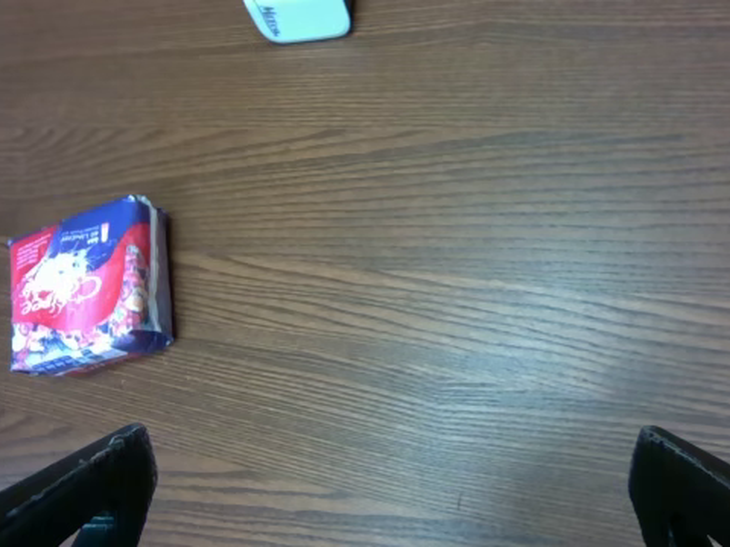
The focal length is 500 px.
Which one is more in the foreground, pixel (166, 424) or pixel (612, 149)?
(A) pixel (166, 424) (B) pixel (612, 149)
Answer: B
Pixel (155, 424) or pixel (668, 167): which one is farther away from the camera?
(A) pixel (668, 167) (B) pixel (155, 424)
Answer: B
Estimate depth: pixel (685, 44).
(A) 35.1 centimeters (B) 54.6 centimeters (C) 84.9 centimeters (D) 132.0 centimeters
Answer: A
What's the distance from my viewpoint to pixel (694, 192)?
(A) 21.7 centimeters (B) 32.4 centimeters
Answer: B
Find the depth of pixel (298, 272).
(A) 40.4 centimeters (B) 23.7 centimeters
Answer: A
